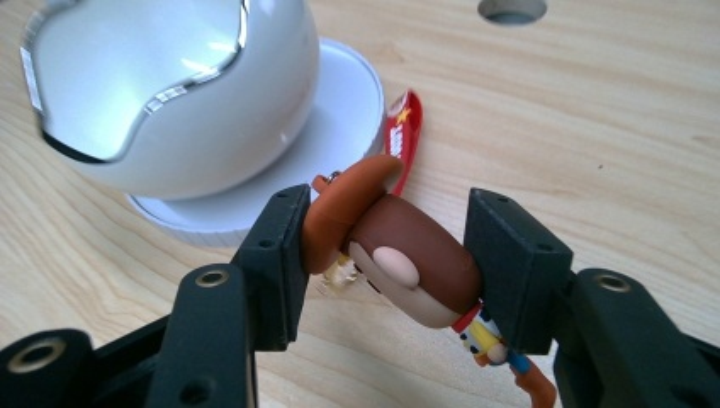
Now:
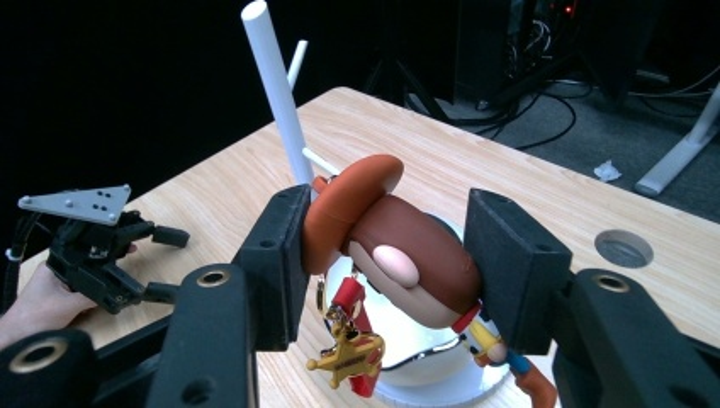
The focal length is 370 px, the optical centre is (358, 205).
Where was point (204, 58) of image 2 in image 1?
out of view
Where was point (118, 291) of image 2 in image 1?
out of view
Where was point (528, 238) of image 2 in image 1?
on the gripper
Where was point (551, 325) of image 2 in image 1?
on the gripper
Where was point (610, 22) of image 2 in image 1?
out of view
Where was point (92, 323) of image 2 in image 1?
out of view
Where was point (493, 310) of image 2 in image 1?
on the gripper
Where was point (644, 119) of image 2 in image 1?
out of view
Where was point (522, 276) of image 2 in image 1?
on the gripper
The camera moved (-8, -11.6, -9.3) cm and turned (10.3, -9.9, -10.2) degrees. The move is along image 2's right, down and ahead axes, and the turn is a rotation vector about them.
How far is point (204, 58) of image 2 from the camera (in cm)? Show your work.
In image 1: out of view, so can't triangulate
Depth by eye: about 87.9 cm
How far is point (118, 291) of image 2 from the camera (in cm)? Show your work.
In image 1: out of view, so can't triangulate
Depth by eye: about 35.7 cm
